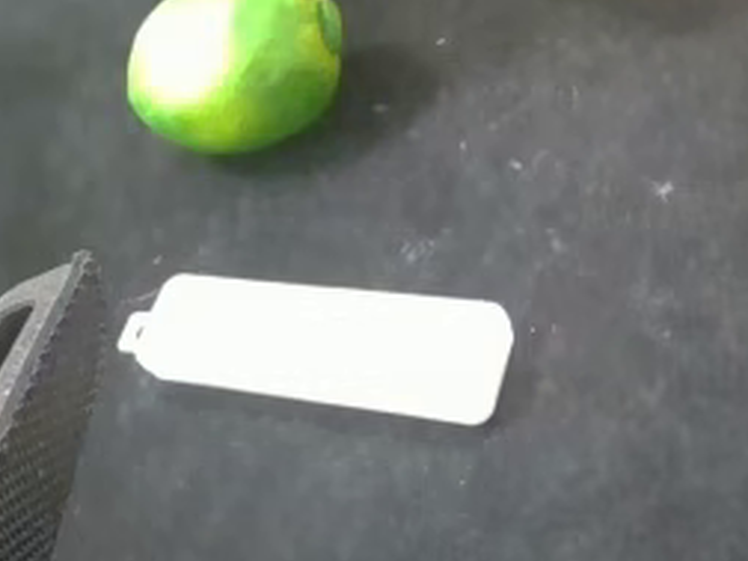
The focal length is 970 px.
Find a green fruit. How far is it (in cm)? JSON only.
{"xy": [233, 69], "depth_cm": 33.4}
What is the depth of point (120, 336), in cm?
35.4
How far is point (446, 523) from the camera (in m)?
0.275
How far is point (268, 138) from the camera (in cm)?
35.7
